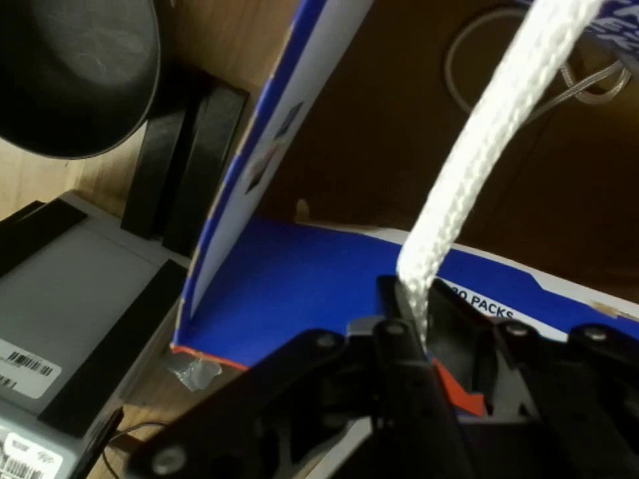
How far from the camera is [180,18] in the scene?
354mm

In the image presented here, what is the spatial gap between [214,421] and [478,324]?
0.075 metres

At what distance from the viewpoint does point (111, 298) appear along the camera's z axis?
36.3 cm

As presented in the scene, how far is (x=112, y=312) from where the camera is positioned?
0.354 metres

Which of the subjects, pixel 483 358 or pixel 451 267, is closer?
pixel 483 358

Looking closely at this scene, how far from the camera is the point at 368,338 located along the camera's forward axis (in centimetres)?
12.6

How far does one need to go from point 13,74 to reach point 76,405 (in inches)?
9.60

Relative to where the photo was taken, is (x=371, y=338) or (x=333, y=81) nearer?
(x=371, y=338)

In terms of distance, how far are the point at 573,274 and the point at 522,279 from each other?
0.196 m

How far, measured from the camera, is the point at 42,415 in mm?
273

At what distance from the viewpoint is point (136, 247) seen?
0.420m

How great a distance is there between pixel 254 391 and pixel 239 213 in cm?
11.0

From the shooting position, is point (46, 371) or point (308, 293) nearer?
point (308, 293)

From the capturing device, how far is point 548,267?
390 mm

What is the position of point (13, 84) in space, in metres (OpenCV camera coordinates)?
(-0.222, -0.113, 0.360)

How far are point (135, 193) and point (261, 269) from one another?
0.239 meters

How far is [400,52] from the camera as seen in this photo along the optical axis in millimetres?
343

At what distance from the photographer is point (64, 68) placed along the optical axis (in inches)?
14.64

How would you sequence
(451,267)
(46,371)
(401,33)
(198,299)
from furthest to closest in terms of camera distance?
(401,33) → (46,371) → (451,267) → (198,299)

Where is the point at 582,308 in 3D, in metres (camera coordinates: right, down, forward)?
(0.121, 0.032, 0.224)

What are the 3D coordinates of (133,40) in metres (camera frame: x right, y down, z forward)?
(-0.135, -0.145, 0.358)

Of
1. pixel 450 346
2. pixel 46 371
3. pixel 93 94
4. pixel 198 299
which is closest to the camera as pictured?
pixel 450 346
